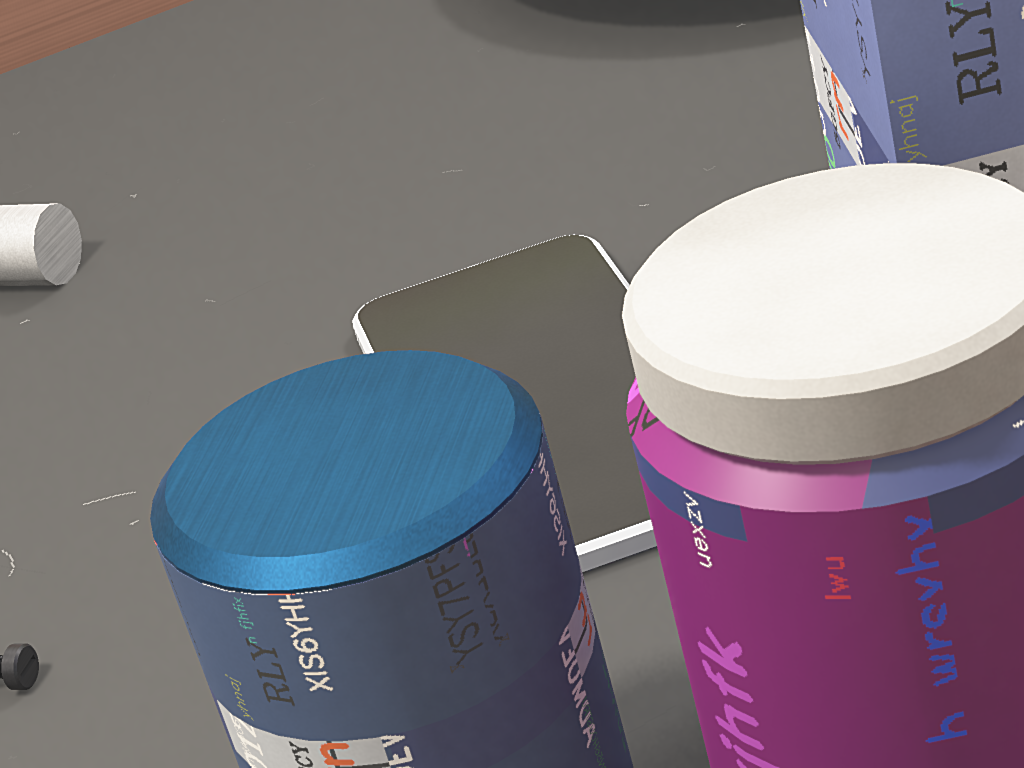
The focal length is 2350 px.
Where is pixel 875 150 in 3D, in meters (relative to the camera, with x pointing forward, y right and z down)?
(0.427, 0.066, -0.042)

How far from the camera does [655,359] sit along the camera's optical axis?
13.93 inches

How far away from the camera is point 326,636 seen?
40.4 cm

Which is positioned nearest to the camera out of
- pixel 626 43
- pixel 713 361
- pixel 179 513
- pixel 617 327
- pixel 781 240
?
pixel 713 361

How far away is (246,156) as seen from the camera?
82.7 cm

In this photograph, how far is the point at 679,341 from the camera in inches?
13.95

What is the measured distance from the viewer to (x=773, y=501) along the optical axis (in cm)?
34.7

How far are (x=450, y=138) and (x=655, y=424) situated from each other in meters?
0.445

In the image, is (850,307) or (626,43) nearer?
(850,307)

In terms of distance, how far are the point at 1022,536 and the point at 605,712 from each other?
0.398ft

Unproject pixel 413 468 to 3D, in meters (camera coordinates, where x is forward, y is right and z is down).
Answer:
(0.416, -0.017, 0.015)

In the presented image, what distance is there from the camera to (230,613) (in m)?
0.409

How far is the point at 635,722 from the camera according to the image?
1.694 feet

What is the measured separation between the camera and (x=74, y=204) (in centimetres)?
82.6

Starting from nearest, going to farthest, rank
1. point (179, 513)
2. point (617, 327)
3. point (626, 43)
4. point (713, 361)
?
point (713, 361), point (179, 513), point (617, 327), point (626, 43)

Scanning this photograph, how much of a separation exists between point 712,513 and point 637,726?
0.170m

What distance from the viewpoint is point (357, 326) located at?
0.685 m

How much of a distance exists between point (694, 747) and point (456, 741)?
0.329 feet

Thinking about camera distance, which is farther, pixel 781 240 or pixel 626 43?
pixel 626 43

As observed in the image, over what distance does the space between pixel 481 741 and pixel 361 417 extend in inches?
2.51

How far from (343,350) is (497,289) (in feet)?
0.162

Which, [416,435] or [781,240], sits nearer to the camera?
[781,240]

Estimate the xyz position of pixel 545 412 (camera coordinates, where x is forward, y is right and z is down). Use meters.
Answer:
(0.619, 0.009, 0.008)
